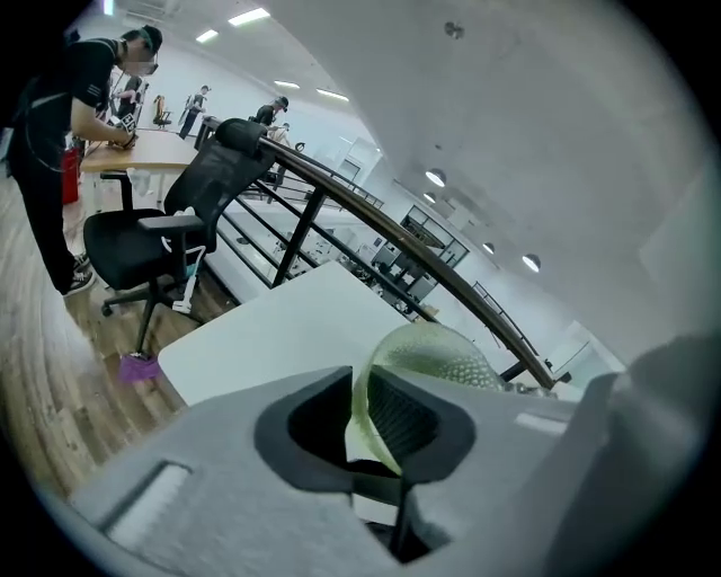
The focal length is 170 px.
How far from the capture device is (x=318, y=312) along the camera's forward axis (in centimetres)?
42.1

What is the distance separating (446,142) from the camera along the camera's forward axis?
3007mm

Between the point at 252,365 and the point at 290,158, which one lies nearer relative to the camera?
the point at 252,365

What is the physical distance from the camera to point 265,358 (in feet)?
0.858

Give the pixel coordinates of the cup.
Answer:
(435, 355)

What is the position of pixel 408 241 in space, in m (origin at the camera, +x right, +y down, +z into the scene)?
(0.198, -0.181, 0.671)

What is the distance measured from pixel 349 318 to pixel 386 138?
4654 mm

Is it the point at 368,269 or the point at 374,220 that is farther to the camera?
the point at 368,269

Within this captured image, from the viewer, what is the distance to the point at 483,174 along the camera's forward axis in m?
3.309

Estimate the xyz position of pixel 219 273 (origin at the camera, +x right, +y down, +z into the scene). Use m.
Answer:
(-1.049, -0.093, 1.055)

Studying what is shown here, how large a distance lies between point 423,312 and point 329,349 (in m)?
0.537

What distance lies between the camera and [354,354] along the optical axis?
39.2cm

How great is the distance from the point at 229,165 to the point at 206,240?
406mm

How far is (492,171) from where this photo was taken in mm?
3001

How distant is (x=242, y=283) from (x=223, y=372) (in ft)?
3.831

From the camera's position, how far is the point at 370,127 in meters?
2.790

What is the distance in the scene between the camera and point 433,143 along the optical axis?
3.312 meters

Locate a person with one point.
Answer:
(45, 124)
